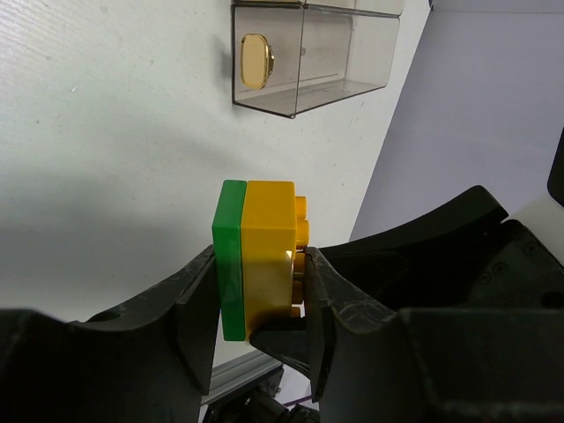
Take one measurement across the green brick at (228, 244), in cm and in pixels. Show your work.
Actual size ~ 6.7 cm
Edge pixels: (228, 340), (229, 180)
Size in pixels = sqrt((229 - 228)**2 + (340 - 180)**2) = 160 px
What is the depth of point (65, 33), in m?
0.186
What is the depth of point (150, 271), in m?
0.294
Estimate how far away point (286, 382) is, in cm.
67.1
